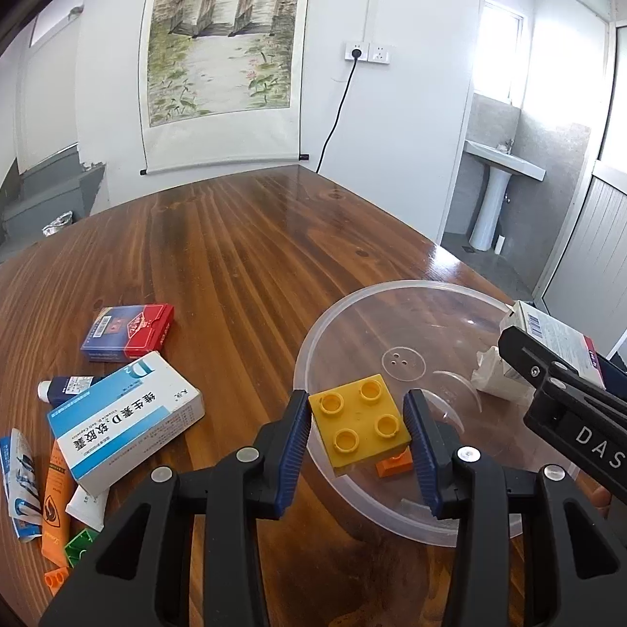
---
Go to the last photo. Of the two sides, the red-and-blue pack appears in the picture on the left.
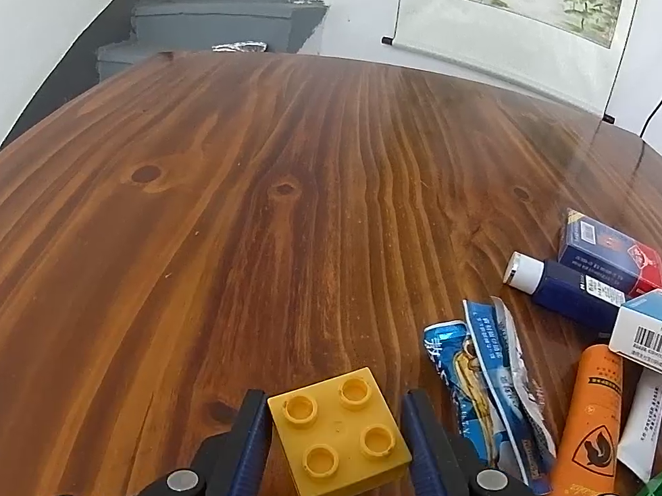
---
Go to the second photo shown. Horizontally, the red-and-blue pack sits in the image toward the right.
